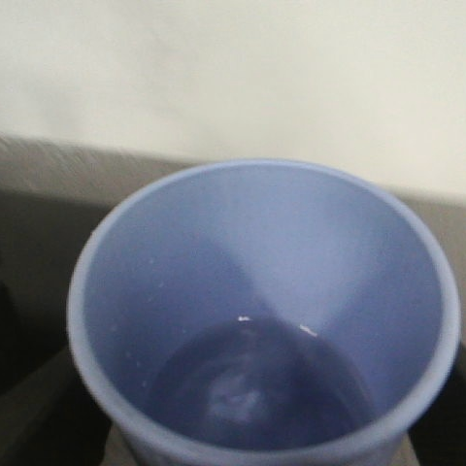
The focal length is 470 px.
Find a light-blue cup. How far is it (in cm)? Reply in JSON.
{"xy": [296, 243], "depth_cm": 12.0}
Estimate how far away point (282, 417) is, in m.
0.124
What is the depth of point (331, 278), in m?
0.120
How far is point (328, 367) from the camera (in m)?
0.127
